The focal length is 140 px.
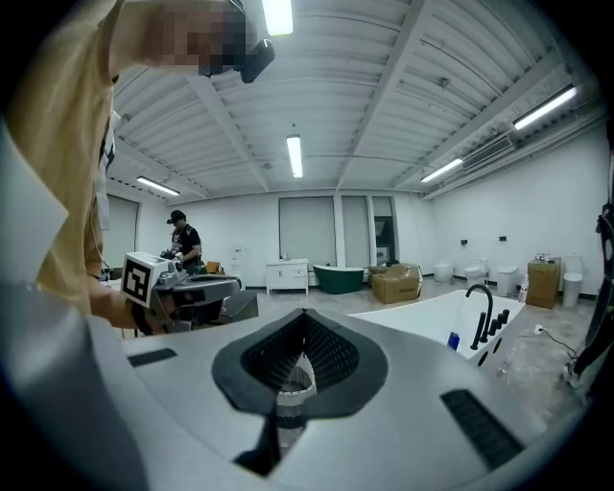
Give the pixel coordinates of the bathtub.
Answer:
(432, 312)

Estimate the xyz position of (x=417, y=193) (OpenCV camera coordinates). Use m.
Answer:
(3.568, -1.525, 3.852)

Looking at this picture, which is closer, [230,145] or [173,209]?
[230,145]

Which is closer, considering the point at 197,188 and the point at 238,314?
the point at 238,314

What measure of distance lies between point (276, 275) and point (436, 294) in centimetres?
353.0

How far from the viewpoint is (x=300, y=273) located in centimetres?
332.9

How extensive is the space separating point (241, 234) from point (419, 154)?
474.5cm

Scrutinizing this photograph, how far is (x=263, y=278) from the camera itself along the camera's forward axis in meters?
3.828

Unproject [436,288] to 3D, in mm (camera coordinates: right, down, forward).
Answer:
(3051, 1105, 2620)

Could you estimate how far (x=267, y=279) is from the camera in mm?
3317

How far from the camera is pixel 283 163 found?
2.801 meters

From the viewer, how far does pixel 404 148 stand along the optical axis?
217.5 centimetres

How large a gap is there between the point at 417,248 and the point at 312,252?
3217mm

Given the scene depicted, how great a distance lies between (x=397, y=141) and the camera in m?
2.024

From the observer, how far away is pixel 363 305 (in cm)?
243.5

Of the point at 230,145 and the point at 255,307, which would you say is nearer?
the point at 255,307

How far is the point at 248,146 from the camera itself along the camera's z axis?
84.53 inches

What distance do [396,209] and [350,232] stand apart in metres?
1.598
